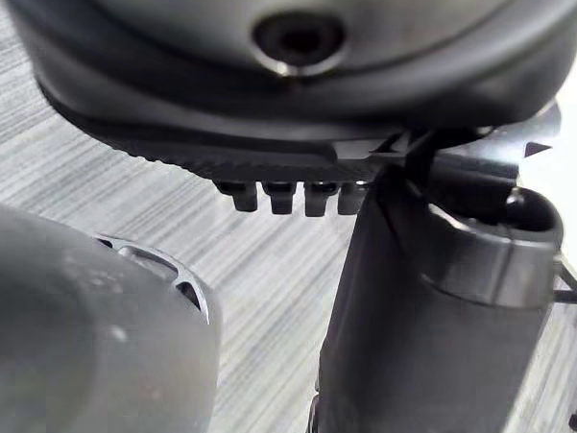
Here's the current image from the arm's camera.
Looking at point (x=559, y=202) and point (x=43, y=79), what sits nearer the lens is point (x=43, y=79).
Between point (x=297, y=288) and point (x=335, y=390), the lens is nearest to point (x=335, y=390).
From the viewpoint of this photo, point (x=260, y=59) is 4.7 cm away.
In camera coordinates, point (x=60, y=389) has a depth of 13.2 cm.
